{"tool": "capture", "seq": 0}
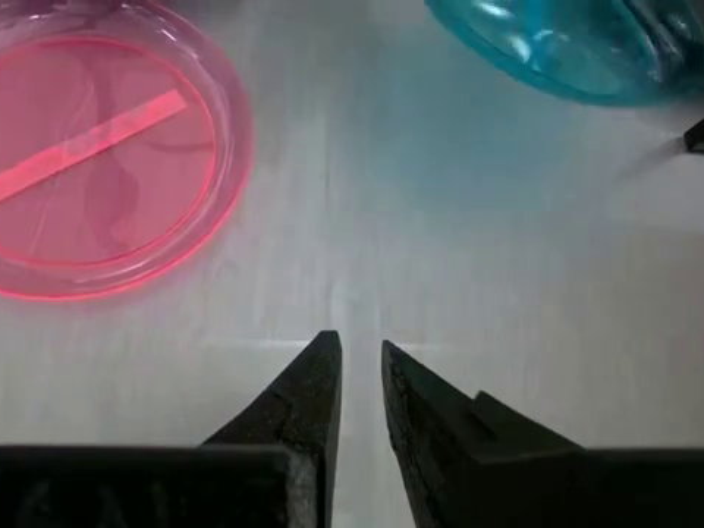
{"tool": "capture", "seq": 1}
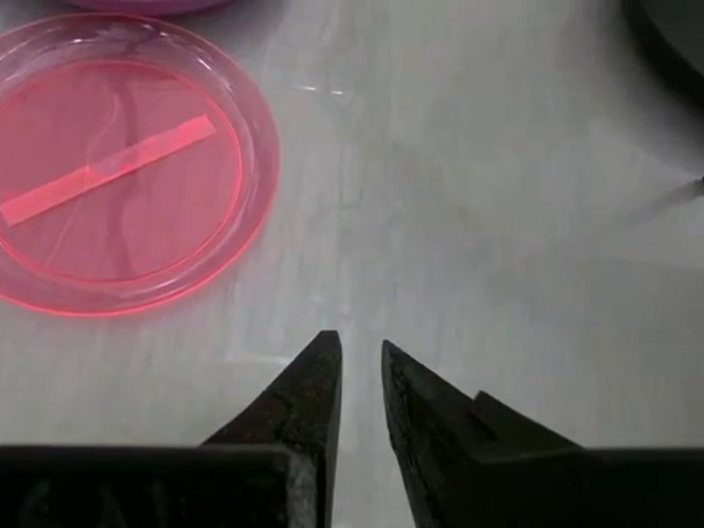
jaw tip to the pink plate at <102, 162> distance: 17.4 cm
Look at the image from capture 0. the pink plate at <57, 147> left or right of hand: Left
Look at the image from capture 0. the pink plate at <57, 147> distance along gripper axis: 12.6 cm
